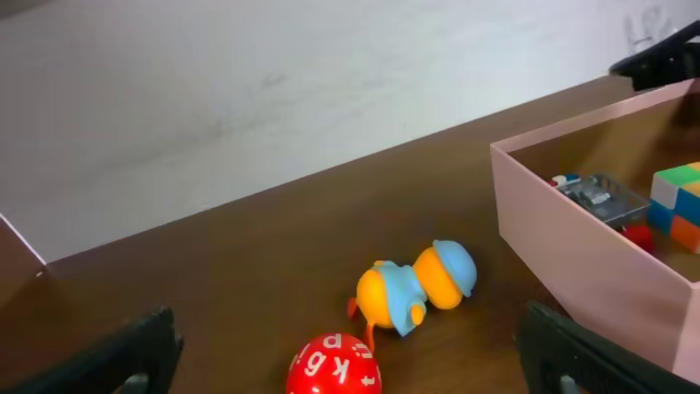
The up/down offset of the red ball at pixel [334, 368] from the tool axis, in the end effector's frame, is 11.3 centimeters down.
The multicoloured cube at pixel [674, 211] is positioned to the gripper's right.
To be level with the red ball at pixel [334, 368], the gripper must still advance 7.5 centimeters.
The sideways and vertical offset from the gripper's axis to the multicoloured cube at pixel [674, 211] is 25.7 centimeters to the right and 6.1 centimeters down.
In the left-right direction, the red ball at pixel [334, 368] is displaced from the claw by 1.0 centimeters to the left.
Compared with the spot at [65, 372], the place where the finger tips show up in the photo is higher.
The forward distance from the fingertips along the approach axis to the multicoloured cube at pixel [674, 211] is 17.7 centimeters.
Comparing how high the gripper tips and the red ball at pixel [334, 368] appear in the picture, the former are higher.
